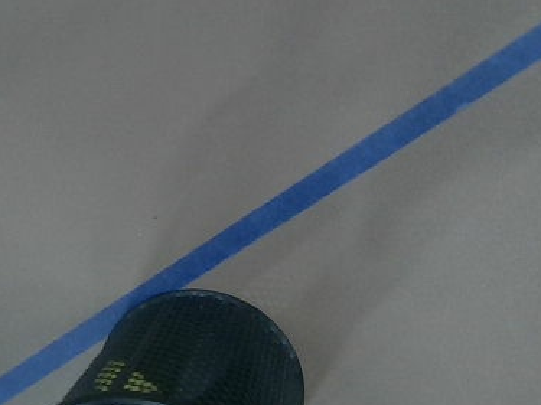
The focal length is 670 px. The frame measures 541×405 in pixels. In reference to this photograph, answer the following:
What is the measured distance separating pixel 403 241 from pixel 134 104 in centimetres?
10.9

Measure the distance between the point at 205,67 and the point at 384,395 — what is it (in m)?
0.141

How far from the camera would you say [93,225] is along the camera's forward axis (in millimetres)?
251

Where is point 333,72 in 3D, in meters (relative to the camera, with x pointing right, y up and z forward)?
(0.022, 0.045, 0.235)

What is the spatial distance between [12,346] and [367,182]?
15.5 cm

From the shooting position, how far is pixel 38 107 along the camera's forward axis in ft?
0.799

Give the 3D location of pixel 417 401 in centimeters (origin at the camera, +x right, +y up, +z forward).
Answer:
(5.6, -7.6, 25.5)

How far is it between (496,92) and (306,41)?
0.067m

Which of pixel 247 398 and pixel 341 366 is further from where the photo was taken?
pixel 341 366

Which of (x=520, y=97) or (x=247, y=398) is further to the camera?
(x=520, y=97)

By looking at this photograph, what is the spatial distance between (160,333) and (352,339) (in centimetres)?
7.8

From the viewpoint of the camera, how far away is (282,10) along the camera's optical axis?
23.3cm

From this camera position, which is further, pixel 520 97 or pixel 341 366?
pixel 341 366

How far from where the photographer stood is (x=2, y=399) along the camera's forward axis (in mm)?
266

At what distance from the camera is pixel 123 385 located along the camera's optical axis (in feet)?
0.572

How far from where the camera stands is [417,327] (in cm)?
25.0

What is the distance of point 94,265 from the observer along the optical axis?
25.3 centimetres

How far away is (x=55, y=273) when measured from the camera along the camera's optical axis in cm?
25.5

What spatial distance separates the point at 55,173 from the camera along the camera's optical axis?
0.248 m

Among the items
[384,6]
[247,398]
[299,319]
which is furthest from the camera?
[299,319]

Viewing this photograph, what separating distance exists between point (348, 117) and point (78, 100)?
98 millimetres

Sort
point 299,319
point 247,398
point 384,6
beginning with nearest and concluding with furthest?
point 247,398 → point 384,6 → point 299,319

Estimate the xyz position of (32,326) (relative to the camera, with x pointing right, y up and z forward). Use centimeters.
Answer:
(-9.6, -5.0, 26.0)
